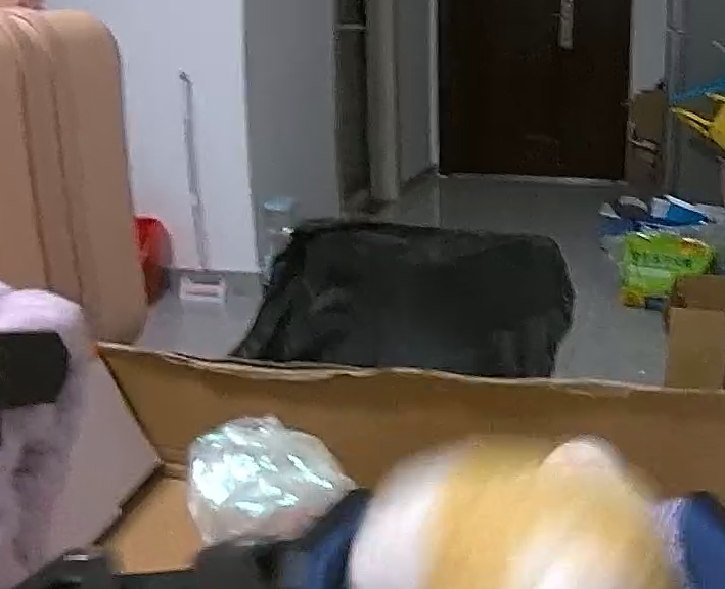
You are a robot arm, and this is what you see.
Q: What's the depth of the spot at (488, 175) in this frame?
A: About 185 in from the camera.
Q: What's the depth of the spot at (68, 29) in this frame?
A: About 16 in from the camera.
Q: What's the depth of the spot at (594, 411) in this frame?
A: About 11 in from the camera.
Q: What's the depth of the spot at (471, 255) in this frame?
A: About 44 in from the camera.
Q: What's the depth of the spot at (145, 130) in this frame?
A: About 111 in from the camera.
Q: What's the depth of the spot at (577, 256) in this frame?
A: About 121 in from the camera.
